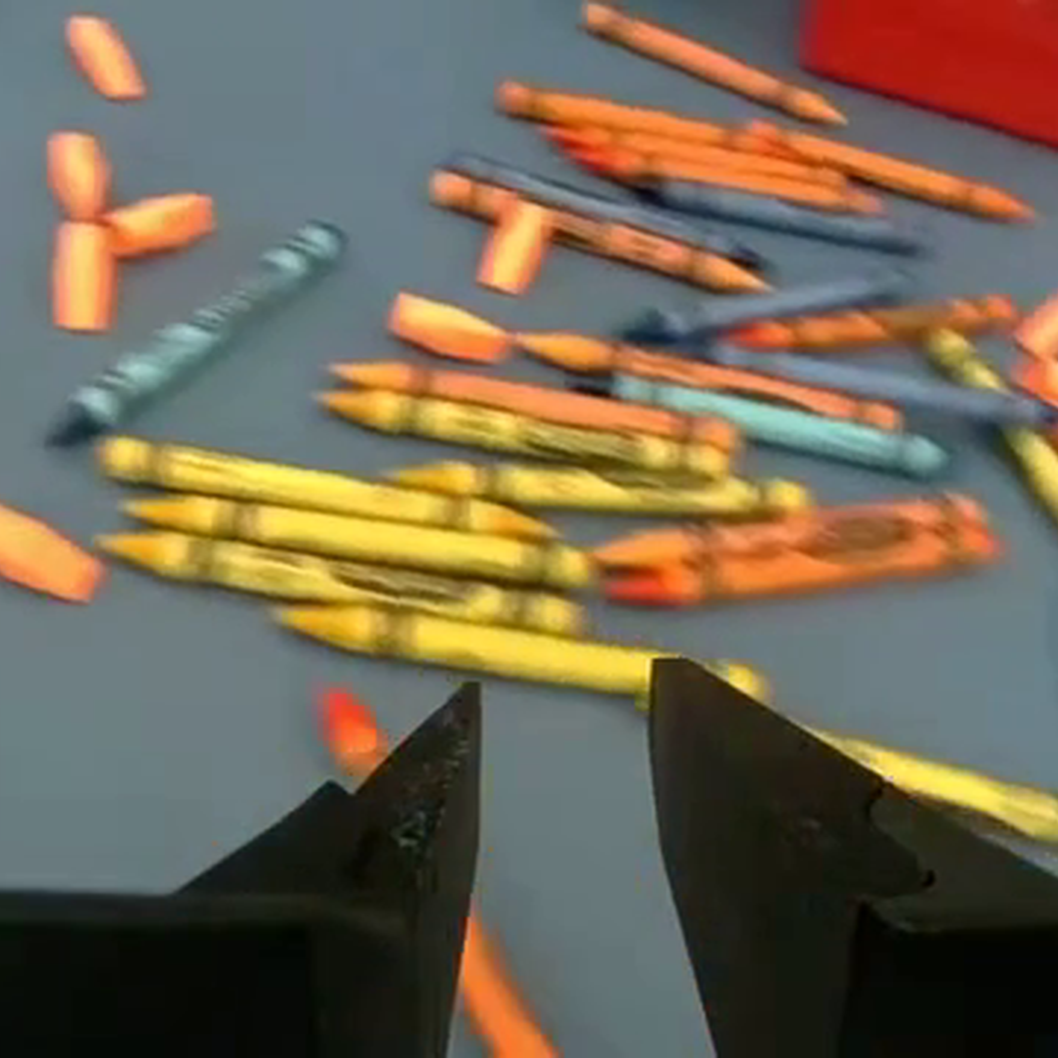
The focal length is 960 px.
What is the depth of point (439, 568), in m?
0.191
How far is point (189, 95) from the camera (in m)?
0.270
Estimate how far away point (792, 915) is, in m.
0.068
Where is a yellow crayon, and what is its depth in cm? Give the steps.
Location: (201, 471)
Edges: (97, 454), (555, 530)
Apparent span = sqrt((555 - 97)^2 + (530 - 454)^2) = 464 px
Real span ≈ 9.4 cm
Distance = focal length * real span / apparent span = 960 * 9.4 / 464 = 19.4 cm
